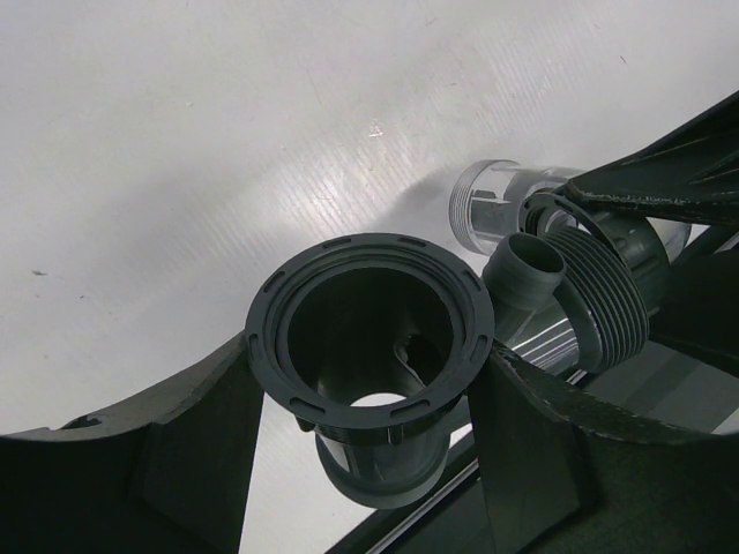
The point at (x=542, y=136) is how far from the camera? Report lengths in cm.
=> Maybe 34.2 centimeters.
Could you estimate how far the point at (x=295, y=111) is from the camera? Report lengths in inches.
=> Around 11.5 inches.
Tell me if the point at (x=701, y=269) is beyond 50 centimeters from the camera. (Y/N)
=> N
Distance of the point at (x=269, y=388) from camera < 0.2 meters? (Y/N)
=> Y
